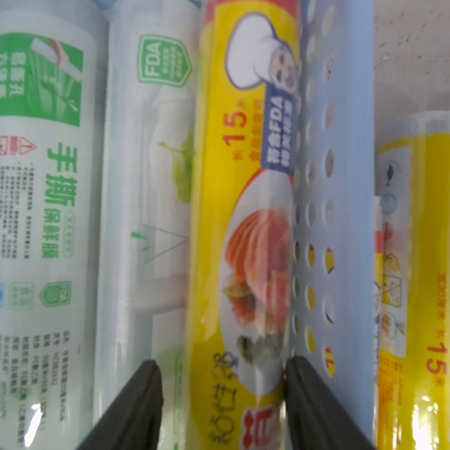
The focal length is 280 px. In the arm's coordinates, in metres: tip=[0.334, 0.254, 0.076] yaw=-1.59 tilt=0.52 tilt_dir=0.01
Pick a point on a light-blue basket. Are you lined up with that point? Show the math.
Light-blue basket: pixel (336, 105)
Spot straight below the gripper: (223, 374)
Error right in the image ≈ 0.031 m
Error up in the image ≈ 0.080 m
Image right, in the arm's axes = (cos(yaw), sin(yaw)) = (cos(-1.59), sin(-1.59)) = (-0.019, -1.000)
Image up, in the arm's axes = (-sin(yaw), cos(yaw)) = (1.000, -0.019)
Move = error right · image right + error up · image up = 0.031 · (-0.019, -1.000) + 0.080 · (1.000, -0.019) = (0.079, -0.033) m
New position = tip + move = (0.334, 0.254) + (0.079, -0.033) = (0.413, 0.221) m
Distance to move = √(0.079² + (-0.033)²) = 0.086 m
Lined up (within 0.02 m)? 0.086 ≥ 0.02, so no
